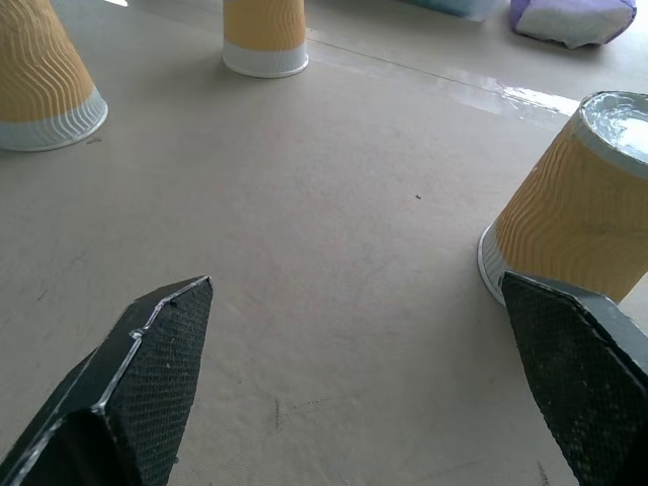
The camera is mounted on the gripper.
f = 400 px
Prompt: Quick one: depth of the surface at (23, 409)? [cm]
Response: 14.7

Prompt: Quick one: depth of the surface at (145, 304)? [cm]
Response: 7.7

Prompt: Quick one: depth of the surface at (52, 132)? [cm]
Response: 23.6

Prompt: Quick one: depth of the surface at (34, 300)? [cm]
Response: 17.6

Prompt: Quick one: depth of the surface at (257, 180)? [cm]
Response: 23.6

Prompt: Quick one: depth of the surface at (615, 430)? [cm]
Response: 6.2

